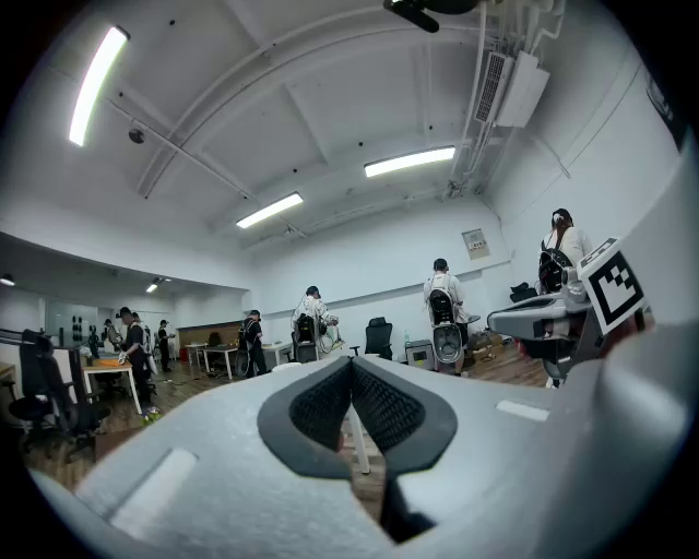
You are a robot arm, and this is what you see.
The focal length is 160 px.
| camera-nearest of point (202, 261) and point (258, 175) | point (258, 175) |
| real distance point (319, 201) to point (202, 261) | 2.66 metres |
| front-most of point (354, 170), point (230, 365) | point (354, 170) |
